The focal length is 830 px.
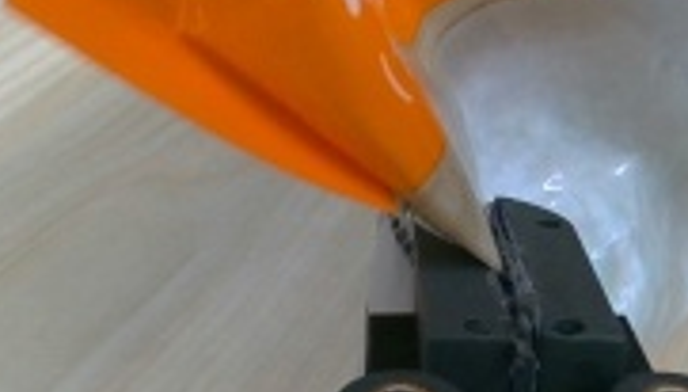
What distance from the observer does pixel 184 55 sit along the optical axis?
0.072m

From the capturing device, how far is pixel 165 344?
169mm

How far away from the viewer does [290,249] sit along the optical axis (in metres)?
0.186

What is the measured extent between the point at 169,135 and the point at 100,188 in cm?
2.2

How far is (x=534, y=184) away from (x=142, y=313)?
0.287 ft

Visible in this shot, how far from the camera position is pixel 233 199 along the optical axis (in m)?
0.193

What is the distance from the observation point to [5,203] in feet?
0.616

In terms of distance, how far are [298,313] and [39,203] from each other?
6.3 cm

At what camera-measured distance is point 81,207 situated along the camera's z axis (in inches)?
7.43

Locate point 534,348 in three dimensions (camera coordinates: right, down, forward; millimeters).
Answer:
(19, 15, 80)

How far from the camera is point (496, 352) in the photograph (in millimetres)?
80

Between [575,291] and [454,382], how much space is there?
0.018 metres

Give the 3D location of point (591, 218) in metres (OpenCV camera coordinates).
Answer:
(0.041, 0.004, 0.133)

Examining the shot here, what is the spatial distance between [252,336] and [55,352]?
0.038 m

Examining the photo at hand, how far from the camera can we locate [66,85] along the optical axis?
0.694 feet

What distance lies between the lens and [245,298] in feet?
0.580

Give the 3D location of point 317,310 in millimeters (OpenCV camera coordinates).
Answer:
(-5, 24, 176)
